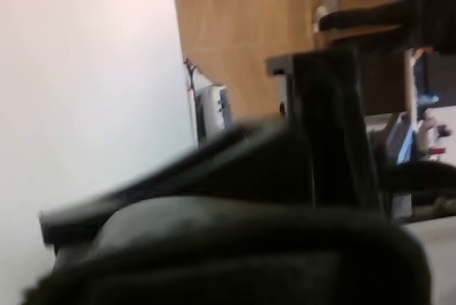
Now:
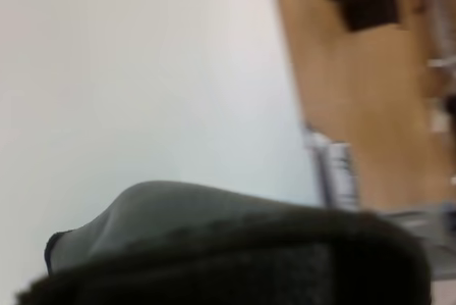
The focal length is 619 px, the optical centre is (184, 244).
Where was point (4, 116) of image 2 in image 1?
out of view
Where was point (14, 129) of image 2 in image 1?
out of view
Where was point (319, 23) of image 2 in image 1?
out of view
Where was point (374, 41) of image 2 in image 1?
out of view
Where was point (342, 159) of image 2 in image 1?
[220, 102]
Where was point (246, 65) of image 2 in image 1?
out of view
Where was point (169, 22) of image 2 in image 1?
out of view
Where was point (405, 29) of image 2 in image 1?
out of view
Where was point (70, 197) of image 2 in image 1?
out of view
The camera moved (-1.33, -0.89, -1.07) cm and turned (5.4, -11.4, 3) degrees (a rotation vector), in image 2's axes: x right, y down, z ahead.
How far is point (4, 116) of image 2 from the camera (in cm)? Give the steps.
Same point in image 1: out of view, so can't triangulate
Estimated depth ≈ 39.4 cm
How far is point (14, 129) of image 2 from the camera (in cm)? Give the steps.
Same point in image 1: out of view, so can't triangulate
Estimated depth ≈ 39.9 cm
